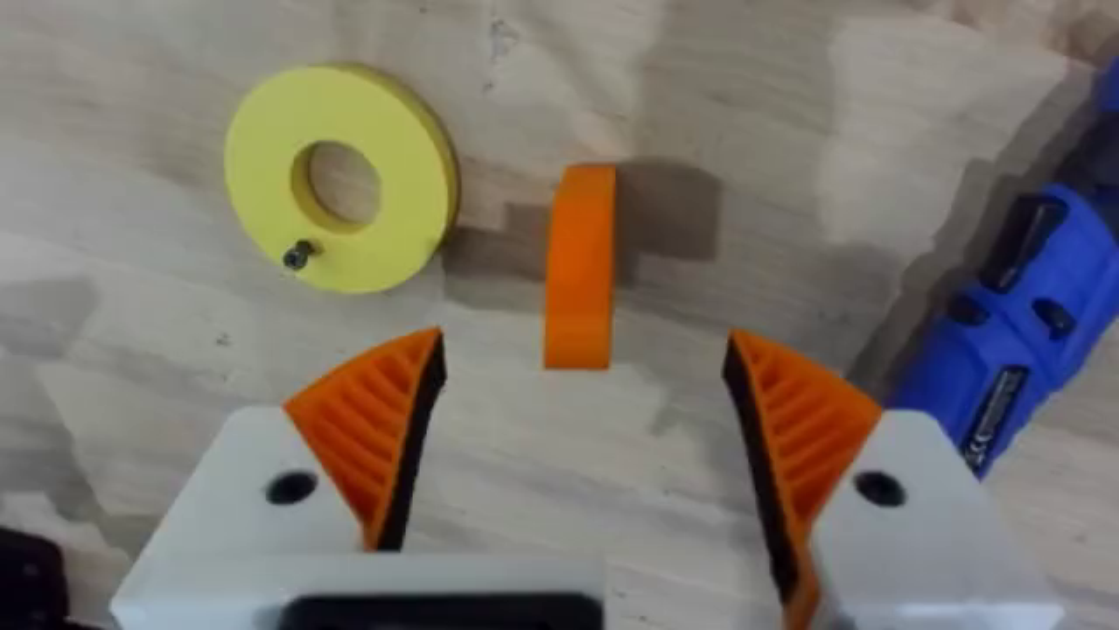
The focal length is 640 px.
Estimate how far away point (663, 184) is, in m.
0.256
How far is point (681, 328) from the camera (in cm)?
28.4
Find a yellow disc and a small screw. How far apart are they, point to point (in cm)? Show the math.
Yellow disc: at (320, 104), depth: about 23.6 cm
Small screw: at (301, 252), depth: about 25.3 cm
Difference across the image: about 5.5 cm
Depth difference = 25.3 - 23.6 = 1.7 cm
Total distance = sqrt(difference across the image^2 + depth difference^2) = sqrt(5.5^2 + 1.7^2) = 5.8 cm
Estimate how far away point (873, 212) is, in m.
0.255
